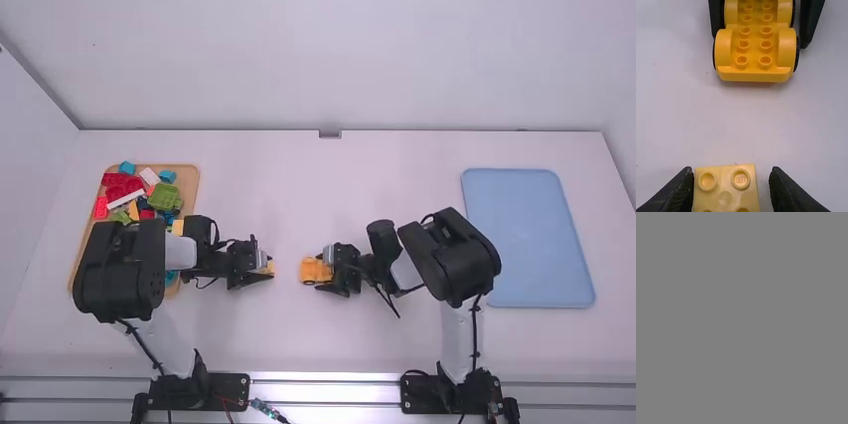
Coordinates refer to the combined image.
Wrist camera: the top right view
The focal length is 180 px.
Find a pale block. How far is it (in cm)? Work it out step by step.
Location: (725, 199)
Endpoints: (694, 191), (757, 191)
Size in pixels = 757 - 694 = 63 px
Real size ~ 3.1 cm
Depth = focal length * real size / size in pixels = 180 * 3.1 / 63 = 8.9 cm
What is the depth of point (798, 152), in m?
0.113
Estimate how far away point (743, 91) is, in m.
0.141
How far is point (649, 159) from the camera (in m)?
0.121
